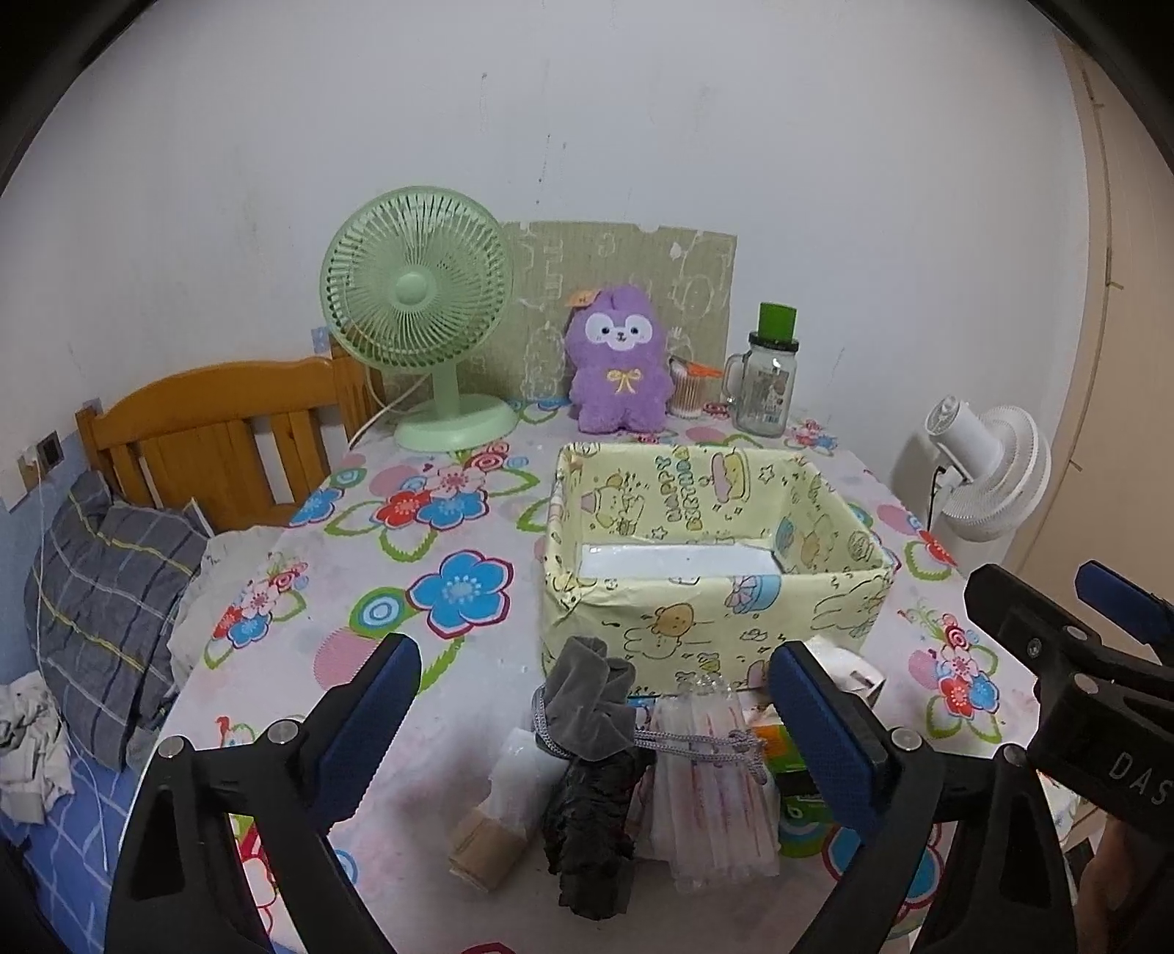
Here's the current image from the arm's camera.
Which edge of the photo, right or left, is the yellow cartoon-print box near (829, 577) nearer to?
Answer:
right
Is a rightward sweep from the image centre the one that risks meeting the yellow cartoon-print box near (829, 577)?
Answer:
yes
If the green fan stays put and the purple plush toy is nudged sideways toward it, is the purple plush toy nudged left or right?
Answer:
left
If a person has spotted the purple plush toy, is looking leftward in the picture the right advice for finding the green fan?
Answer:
yes
